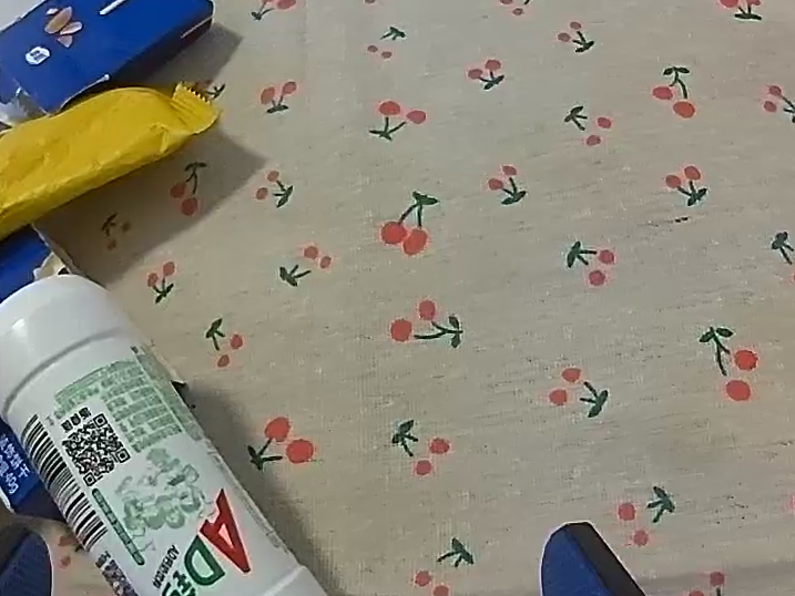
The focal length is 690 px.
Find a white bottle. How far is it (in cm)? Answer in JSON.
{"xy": [151, 490], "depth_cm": 12.8}
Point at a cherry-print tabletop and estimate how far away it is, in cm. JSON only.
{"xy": [683, 102], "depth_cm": 15.7}
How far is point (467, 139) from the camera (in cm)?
18.0
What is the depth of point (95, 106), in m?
0.203
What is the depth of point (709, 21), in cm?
16.0
